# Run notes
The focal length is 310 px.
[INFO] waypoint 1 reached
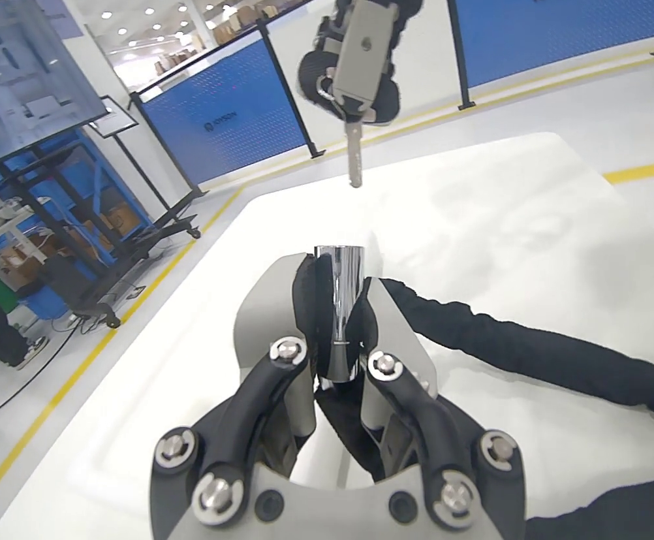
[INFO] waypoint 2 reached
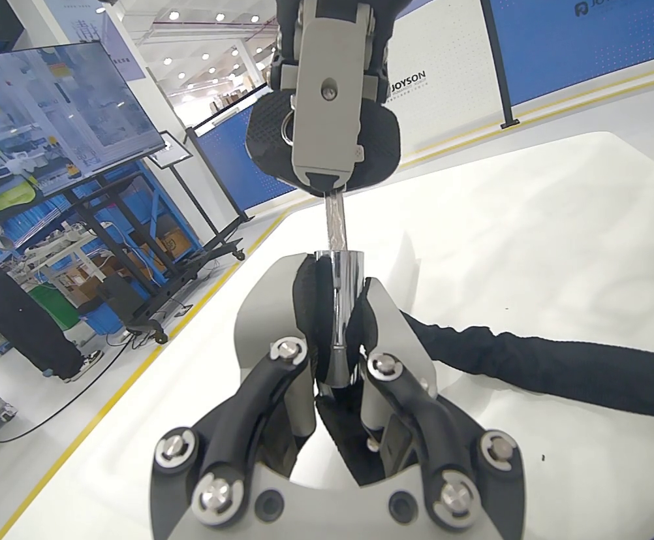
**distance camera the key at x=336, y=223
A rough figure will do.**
Close to 5 inches.

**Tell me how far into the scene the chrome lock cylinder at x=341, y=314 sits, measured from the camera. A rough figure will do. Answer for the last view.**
Roughly 4 inches.

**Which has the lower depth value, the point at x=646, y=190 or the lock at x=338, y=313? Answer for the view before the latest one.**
Pretty sure it's the lock at x=338, y=313.

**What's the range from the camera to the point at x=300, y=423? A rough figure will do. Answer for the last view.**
About 3 inches from the camera.

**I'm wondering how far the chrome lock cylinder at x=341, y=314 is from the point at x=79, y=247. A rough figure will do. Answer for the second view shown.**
I'd say 107 inches.

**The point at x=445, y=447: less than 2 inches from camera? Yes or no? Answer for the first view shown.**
No

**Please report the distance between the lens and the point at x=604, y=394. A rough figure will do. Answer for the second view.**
It's 6 inches away.

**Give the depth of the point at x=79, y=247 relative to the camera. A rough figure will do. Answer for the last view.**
It's roughly 87 inches from the lens.

